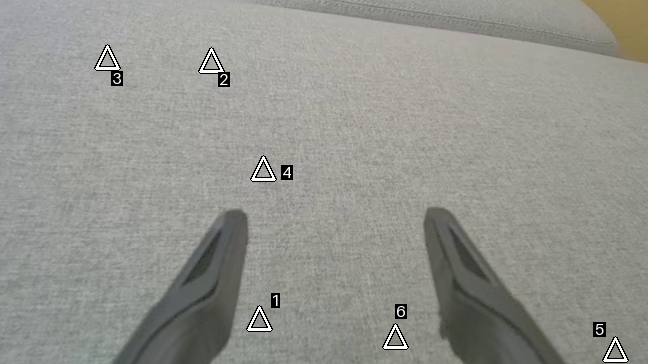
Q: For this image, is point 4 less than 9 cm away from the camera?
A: No.
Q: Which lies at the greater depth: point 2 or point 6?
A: It would be point 2.
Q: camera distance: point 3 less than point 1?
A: No.
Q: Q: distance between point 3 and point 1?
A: approx 16.4 cm
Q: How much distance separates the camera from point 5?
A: Point 5 sits about 15.3 cm away.
